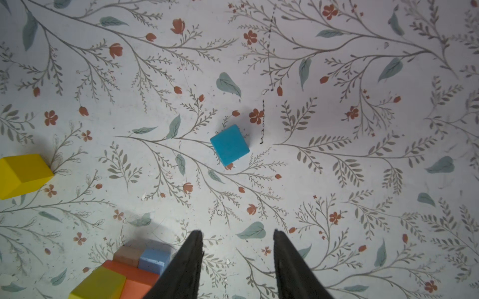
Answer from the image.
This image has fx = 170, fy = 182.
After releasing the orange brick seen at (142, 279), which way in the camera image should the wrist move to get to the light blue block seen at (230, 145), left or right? Right
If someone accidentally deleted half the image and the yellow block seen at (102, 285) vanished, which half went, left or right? Left
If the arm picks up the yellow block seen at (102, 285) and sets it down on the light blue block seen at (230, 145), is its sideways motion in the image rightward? Yes
